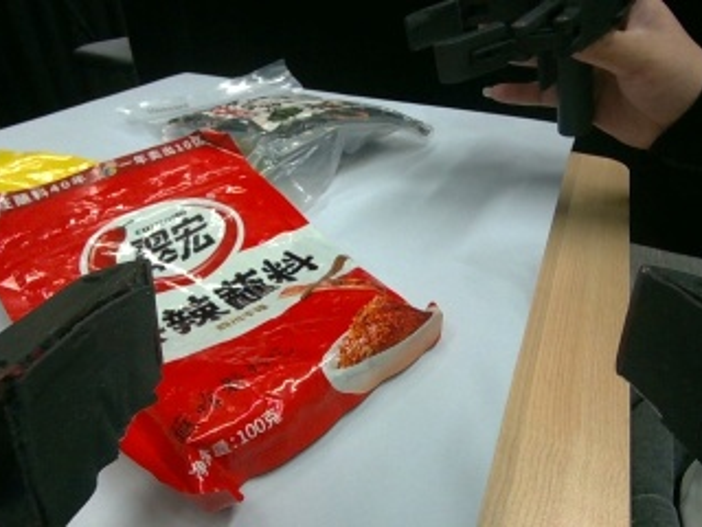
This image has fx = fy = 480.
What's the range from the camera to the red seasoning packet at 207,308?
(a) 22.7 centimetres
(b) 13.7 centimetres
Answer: a
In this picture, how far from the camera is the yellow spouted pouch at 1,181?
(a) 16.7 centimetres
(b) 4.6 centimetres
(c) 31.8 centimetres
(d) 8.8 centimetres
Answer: c
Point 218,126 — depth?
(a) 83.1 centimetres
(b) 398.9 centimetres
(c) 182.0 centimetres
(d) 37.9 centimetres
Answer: d
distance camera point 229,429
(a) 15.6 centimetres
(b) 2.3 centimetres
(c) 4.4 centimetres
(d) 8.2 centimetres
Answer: a
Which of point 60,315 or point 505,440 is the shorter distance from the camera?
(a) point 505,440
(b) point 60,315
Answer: b
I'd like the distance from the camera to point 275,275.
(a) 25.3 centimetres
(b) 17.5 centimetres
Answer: a
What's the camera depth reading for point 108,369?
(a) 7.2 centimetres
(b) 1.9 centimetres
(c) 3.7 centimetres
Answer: a
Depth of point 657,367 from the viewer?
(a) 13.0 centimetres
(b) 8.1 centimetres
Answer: b
